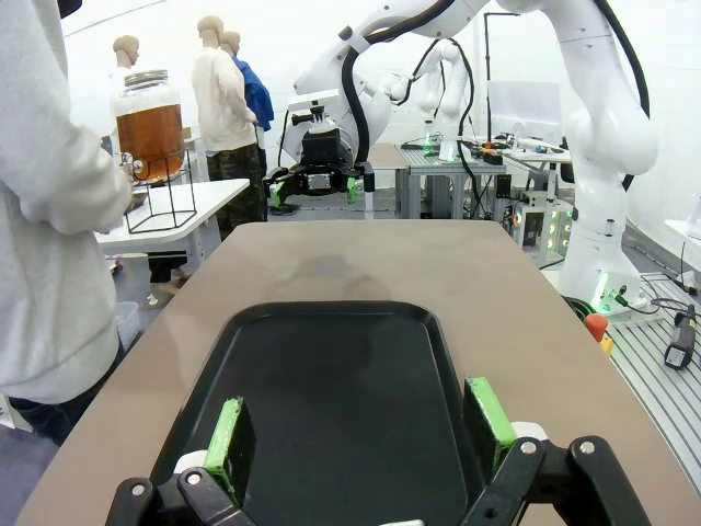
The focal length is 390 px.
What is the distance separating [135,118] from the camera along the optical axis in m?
0.720

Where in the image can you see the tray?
(330,396)

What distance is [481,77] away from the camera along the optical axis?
332.2 centimetres

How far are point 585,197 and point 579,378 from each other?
43.4 cm

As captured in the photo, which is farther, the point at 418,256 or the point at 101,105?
the point at 101,105

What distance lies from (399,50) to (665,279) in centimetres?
343.2

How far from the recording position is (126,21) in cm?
311.7

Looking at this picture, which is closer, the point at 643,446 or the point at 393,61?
the point at 643,446

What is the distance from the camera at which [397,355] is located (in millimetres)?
438

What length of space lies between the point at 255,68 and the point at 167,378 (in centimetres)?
388.6

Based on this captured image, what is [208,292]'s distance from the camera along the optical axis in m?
0.589

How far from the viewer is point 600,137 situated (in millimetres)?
563

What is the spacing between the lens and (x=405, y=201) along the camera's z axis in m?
2.756

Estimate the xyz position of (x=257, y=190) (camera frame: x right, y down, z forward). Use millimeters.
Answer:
(-651, -604, 2442)

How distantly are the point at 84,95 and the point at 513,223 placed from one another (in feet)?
15.256

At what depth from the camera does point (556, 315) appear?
1.655 ft

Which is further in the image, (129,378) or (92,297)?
(92,297)

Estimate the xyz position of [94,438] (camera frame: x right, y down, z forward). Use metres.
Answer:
(-0.263, 0.154, 0.312)
